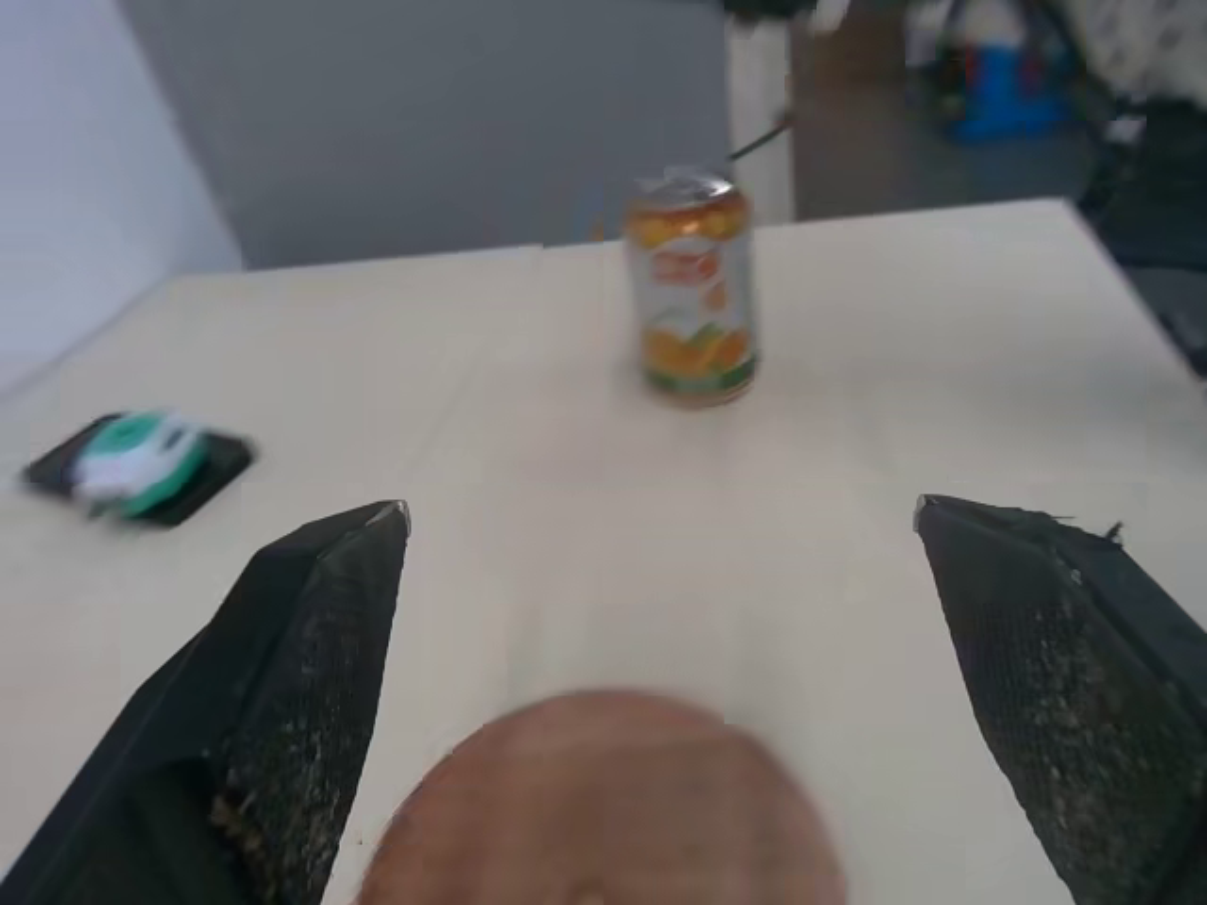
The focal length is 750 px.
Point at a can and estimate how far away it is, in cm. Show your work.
Position in the image: (693, 283)
Opposite edges: (684, 169), (698, 395)
Span in the image = √((698 - 684)² + (395 - 169)²) = 226 px
Real span ≈ 11.8 cm
Distance = focal length · real span / span in the image = 750 · 11.8 / 226 = 39.2 cm
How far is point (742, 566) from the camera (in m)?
0.333
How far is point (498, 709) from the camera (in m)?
0.292
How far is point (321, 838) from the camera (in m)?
0.071
